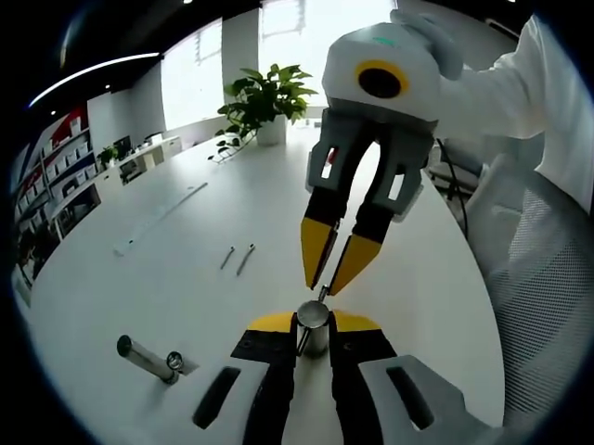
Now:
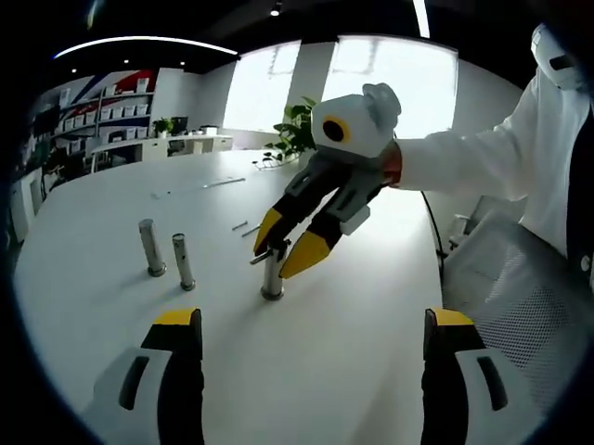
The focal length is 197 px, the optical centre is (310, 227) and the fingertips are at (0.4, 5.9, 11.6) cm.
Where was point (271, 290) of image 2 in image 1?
[315, 347]
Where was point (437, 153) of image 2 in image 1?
[466, 97]
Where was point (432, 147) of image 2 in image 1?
[464, 91]
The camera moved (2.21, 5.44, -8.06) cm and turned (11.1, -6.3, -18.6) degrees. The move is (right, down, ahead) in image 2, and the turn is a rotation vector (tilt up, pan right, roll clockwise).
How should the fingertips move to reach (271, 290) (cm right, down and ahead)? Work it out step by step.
Match in image 1: (315, 347)
Lens distortion: too large to triangulate
Estimated depth ≈ 19.4 cm
Right of the camera ≈ -4.0 cm
Down from the camera ≈ 6.6 cm
From the fingertips = (right, down, depth) - fingertips = (-4.0, 6.6, 19.4) - (0.4, 5.9, 11.6) = (-4.4, 0.7, 7.8) cm
Would the fingertips close on that exact spot? no
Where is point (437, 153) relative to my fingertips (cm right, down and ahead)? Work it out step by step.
Match in image 1: (466, 97)
Lens distortion: too large to triangulate
Estimated depth ≈ 18.8 cm
Right of the camera ≈ 15.2 cm
Down from the camera ≈ -8.8 cm
From the fingertips = (right, down, depth) - fingertips = (15.2, -8.8, 18.8) - (0.4, 5.9, 11.6) = (14.8, -14.7, 7.2) cm
Would the fingertips close on that exact spot? no
